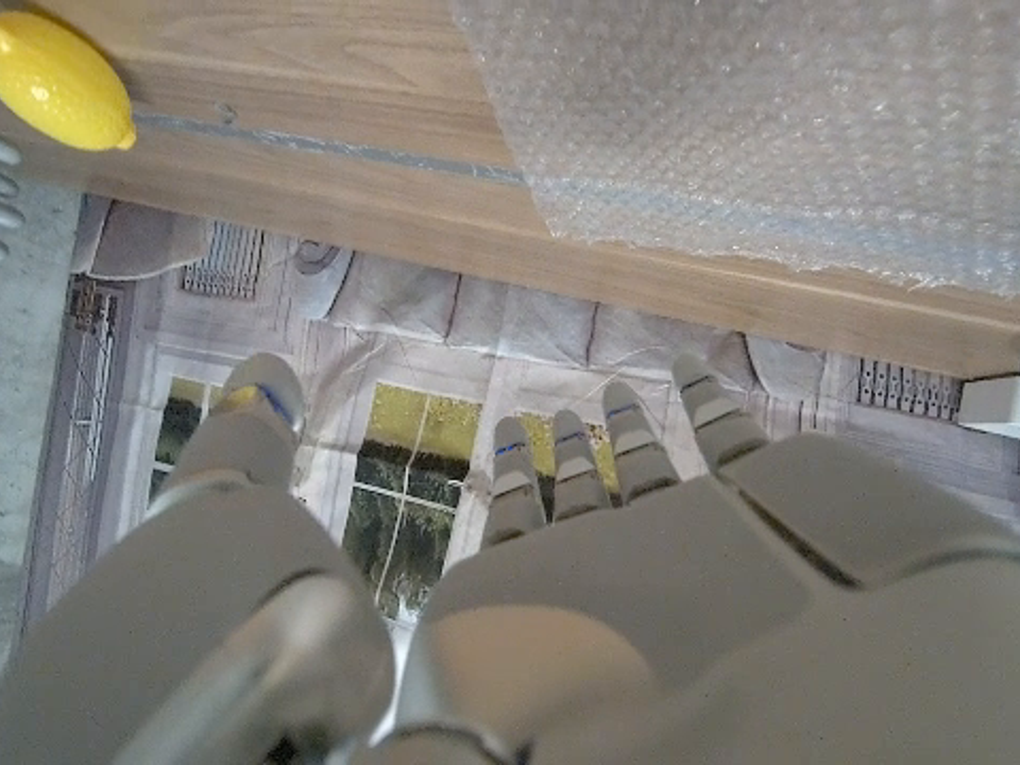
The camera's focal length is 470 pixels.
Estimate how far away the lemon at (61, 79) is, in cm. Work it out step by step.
Physical size: about 6.0 cm
Endpoints: (27, 125), (90, 42)
Size in pixels = sqrt((90 - 27)^2 + (125 - 42)^2) = 104 px
Depth = focal length * physical size / size in pixels = 470 * 6.0 / 104 = 27.1 cm
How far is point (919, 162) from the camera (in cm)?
21.2
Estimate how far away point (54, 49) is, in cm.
27.7
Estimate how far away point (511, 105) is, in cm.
23.6
